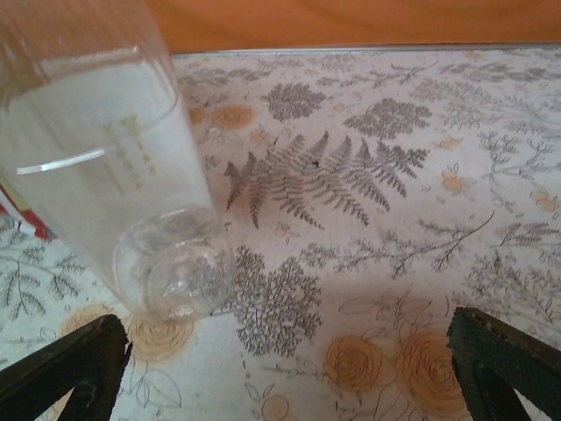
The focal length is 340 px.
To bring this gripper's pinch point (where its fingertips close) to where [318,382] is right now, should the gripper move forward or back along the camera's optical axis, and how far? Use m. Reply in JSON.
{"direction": "forward", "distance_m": 0.067}

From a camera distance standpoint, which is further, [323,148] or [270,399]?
[323,148]

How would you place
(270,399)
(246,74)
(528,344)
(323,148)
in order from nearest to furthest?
(528,344), (270,399), (323,148), (246,74)

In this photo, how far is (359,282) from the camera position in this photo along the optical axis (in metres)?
0.20

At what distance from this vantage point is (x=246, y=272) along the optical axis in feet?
0.67

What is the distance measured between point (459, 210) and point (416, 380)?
0.12m

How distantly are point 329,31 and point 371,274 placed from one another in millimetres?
331

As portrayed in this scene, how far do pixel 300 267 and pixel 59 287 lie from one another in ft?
0.49

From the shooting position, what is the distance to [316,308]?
0.19 meters

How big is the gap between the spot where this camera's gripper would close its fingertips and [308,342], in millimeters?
88

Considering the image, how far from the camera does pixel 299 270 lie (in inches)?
8.02

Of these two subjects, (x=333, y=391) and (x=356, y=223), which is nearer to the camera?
(x=333, y=391)

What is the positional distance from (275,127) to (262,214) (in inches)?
3.83

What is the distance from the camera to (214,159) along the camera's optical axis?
274 millimetres

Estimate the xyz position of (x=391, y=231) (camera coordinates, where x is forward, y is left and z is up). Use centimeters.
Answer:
(21.7, -7.0, -1.1)

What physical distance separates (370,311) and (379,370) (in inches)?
1.19

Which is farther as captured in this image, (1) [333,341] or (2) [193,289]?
(2) [193,289]

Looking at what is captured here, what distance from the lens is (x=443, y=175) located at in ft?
0.80

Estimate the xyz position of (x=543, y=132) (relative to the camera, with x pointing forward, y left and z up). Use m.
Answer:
(0.266, -0.206, 0.064)

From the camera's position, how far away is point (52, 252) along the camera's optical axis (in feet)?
0.74

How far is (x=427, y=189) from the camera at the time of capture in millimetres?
237

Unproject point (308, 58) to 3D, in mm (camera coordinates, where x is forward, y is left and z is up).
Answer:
(372, -30, 170)

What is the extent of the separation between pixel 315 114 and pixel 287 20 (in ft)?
0.57

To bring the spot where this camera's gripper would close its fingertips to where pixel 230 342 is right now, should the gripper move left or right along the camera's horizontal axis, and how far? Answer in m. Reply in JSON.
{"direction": "left", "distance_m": 0.029}

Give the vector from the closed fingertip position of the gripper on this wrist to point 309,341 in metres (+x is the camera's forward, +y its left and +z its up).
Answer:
(0.081, -0.012, -0.034)

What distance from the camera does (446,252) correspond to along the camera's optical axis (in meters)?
0.20

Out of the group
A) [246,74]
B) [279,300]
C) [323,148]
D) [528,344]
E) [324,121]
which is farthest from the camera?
[246,74]
